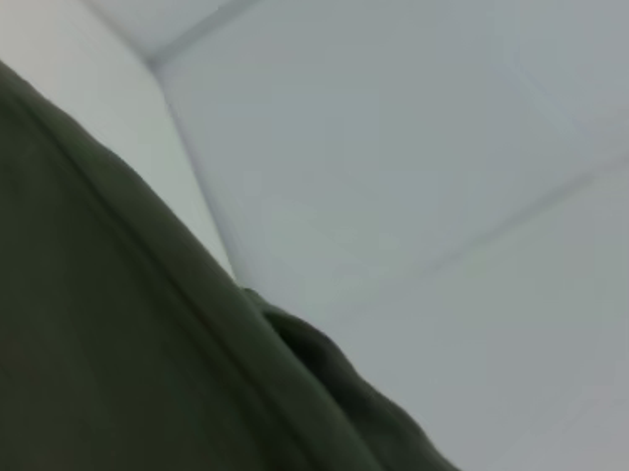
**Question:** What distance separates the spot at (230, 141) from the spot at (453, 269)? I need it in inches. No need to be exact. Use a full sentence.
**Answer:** A string stretched from the spot at (230, 141) to the spot at (453, 269) would measure 11 inches.

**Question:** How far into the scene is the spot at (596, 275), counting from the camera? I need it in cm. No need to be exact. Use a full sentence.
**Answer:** The depth of the spot at (596, 275) is 78 centimetres.

